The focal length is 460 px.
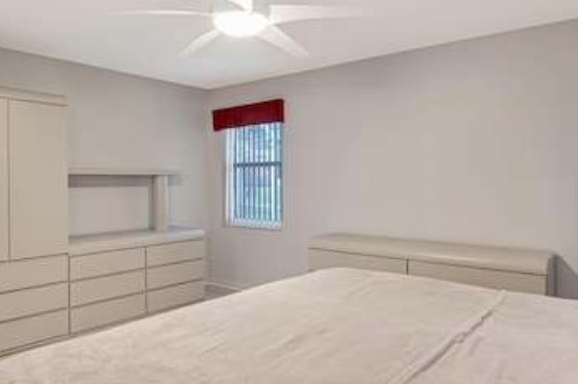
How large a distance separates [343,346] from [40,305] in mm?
2806

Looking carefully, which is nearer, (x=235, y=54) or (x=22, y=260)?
(x=22, y=260)

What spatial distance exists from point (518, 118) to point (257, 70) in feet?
7.84

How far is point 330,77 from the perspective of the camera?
453 centimetres

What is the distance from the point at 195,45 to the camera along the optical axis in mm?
2760

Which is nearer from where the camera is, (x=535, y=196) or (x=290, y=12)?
(x=290, y=12)

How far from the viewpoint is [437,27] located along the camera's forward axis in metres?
3.47

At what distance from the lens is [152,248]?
14.2ft

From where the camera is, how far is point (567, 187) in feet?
11.1

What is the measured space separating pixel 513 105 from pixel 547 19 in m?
0.62

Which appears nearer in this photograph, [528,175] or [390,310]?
[390,310]

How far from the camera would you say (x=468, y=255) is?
3420mm

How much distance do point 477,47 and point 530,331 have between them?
101 inches

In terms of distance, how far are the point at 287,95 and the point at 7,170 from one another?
8.95ft

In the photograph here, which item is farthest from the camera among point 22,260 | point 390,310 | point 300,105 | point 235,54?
point 300,105

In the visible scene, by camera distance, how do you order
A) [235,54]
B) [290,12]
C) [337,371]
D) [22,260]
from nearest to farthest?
[337,371] → [290,12] → [22,260] → [235,54]

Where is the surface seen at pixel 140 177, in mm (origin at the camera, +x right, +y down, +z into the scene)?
(-1633, -164, 4861)

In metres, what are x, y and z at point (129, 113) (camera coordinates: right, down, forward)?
(-1.69, -0.82, 4.67)

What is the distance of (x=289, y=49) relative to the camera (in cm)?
287

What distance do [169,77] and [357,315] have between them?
3.63 m

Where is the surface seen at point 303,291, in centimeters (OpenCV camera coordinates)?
(7, 54, 248)

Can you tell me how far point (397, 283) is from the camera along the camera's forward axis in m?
2.66

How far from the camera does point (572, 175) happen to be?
3377mm
